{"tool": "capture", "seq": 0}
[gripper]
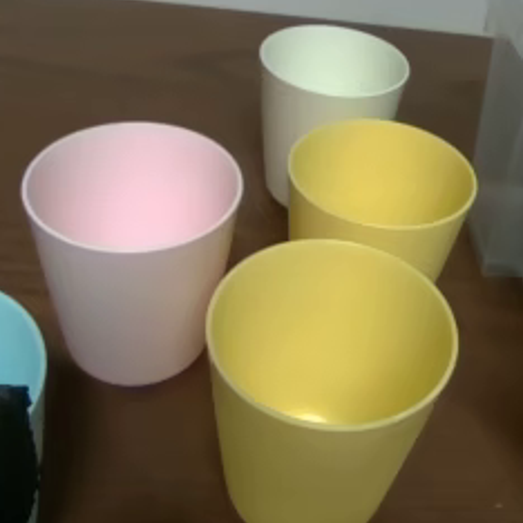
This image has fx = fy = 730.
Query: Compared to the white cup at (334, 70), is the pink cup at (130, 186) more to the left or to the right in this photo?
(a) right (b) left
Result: b
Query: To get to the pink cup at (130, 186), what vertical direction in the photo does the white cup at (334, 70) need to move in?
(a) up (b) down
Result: b
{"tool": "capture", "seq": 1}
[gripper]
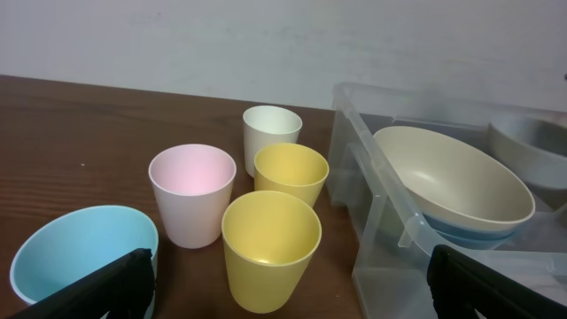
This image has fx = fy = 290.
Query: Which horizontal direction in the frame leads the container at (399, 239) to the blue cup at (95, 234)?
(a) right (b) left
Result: b
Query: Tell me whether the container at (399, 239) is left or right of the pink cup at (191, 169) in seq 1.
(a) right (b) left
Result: a
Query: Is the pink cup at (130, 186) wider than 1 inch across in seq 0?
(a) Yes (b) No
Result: a
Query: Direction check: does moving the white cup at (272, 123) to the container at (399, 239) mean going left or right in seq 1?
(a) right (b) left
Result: a
